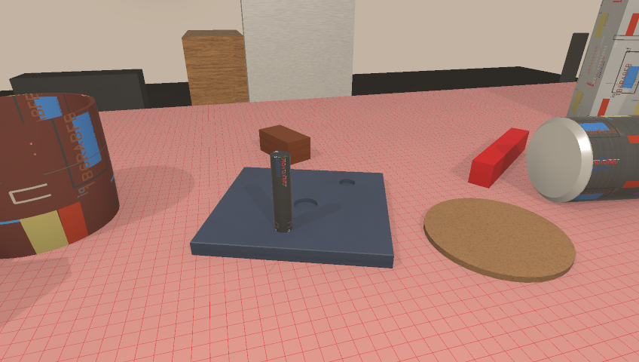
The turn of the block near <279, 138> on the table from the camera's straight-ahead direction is 39°.
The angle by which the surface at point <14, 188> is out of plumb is 1°.
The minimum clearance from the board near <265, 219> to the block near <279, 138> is 2.9 cm.
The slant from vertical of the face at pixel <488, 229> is 90°.
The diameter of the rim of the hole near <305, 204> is 1.8 cm.
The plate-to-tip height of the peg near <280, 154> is 5.2 cm.
